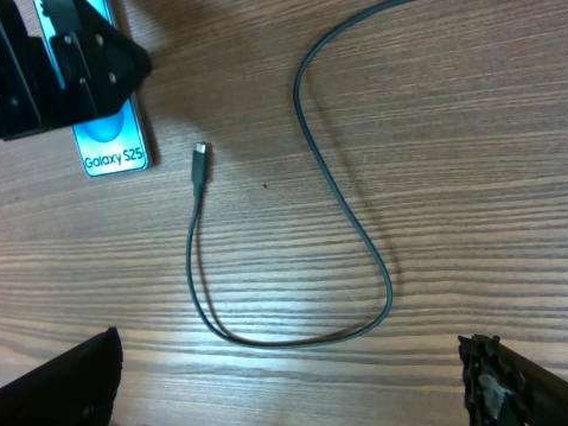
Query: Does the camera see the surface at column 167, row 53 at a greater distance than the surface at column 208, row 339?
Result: No.
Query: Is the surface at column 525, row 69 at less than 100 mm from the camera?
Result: No.
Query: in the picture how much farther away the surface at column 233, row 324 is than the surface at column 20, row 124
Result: 122 mm.
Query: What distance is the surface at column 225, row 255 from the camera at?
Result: 305 mm.
